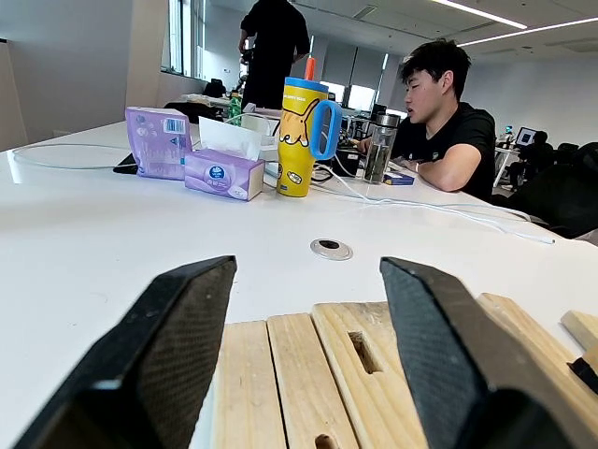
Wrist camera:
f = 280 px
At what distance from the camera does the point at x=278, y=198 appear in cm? 54.7 cm.
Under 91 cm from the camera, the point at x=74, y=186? Yes.
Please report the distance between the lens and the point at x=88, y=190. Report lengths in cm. 41.8 cm.
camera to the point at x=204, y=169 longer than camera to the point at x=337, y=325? Yes.
